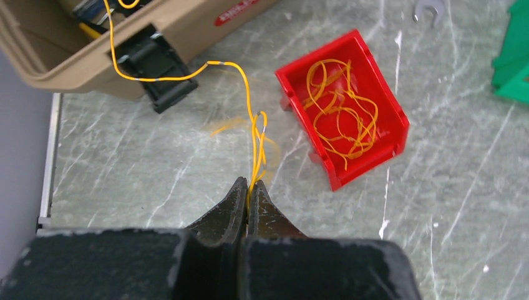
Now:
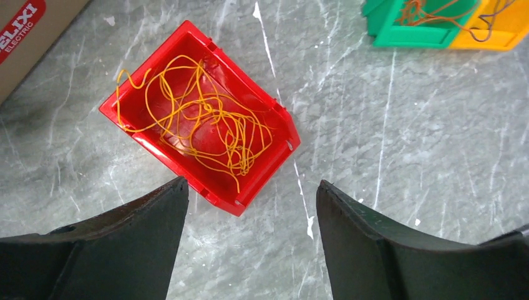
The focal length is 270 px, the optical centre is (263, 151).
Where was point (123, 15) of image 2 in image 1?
[298, 14]
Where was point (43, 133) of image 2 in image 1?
[215, 79]
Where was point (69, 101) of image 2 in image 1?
[240, 63]
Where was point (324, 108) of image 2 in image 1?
[429, 133]
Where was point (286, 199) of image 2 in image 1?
[370, 196]
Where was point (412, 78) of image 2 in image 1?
[523, 135]
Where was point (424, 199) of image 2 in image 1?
[499, 250]
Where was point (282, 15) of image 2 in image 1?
[419, 47]
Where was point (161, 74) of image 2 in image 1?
[323, 63]
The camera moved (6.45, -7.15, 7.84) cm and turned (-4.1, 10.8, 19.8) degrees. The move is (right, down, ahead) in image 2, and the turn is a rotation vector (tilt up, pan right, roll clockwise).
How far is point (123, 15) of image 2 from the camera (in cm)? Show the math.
In image 1: (298, 14)
Lens distortion: small
With the camera's turn undone = (298, 14) rotated by (4.1, -10.8, -19.8) degrees = (194, -8)
Disparity in x = 194 - 123 = 71 px
Pixels from centre = 194 - 263 = -69 px
Depth = (focal length · move right - pixels from centre · move ahead) / disparity = (270 · 6.45 - (-69) · 7.84) / 71 = (1741.5 - (-540.96)) / 71 = 2282.46 / 71 = 32.1 cm
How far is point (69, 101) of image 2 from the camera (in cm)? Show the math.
In image 1: (240, 63)
Lens distortion: small
With the camera's turn undone = (240, 63) rotated by (4.1, -10.8, -19.8) degrees = (152, 60)
Disparity in x = 152 - 69 = 83 px
Pixels from centre = 152 - 263 = -111 px
Depth = (focal length · move right - pixels from centre · move ahead) / disparity = (270 · 6.45 - (-111) · 7.84) / 83 = (1741.5 - (-870.24)) / 83 = 2611.74 / 83 = 31.5 cm
